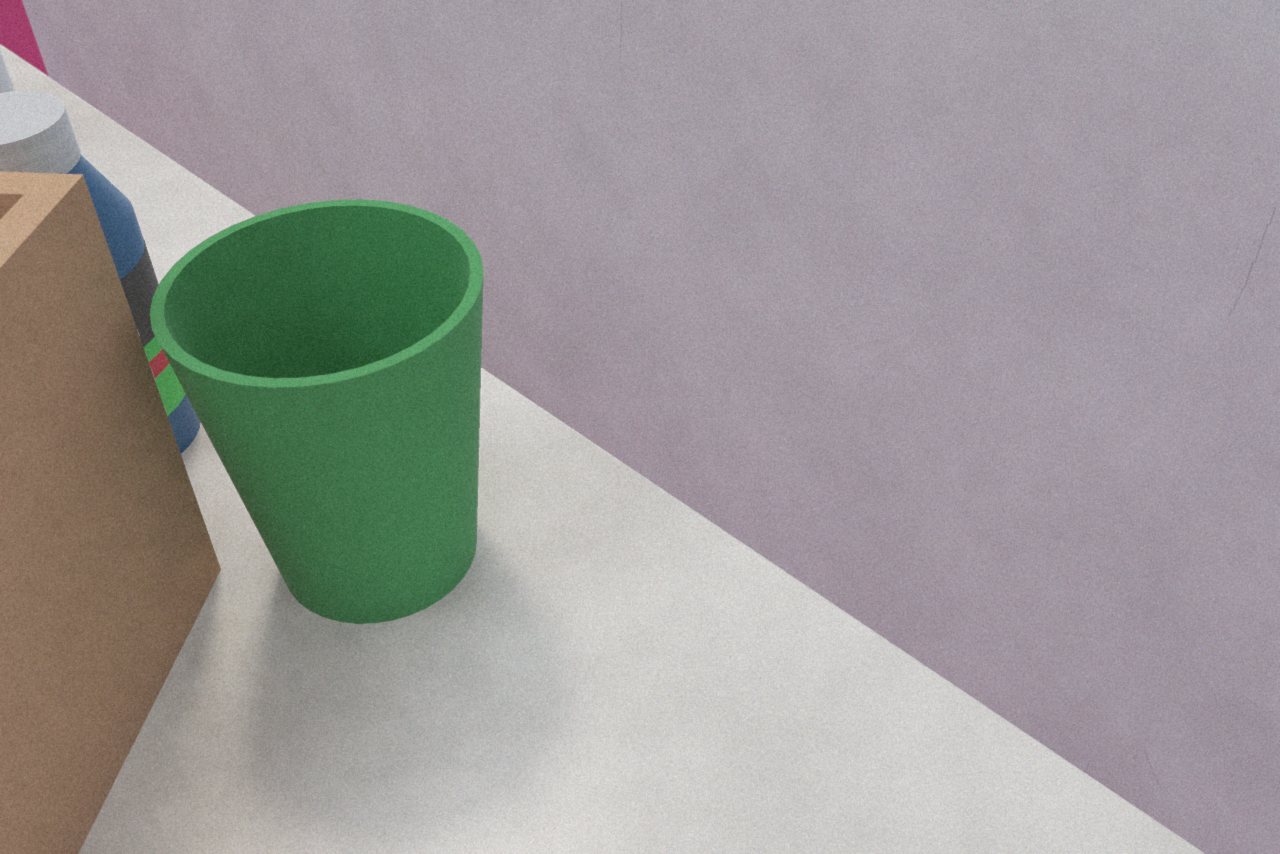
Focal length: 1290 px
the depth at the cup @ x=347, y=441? About 11.0 in
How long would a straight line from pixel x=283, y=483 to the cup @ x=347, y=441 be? About 0.9 in
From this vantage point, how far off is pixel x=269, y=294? About 12.8 in
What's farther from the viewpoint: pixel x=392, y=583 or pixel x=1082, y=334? Pixel x=1082, y=334
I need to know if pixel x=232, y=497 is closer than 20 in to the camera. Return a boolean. True
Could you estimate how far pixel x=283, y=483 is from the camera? About 11.4 in
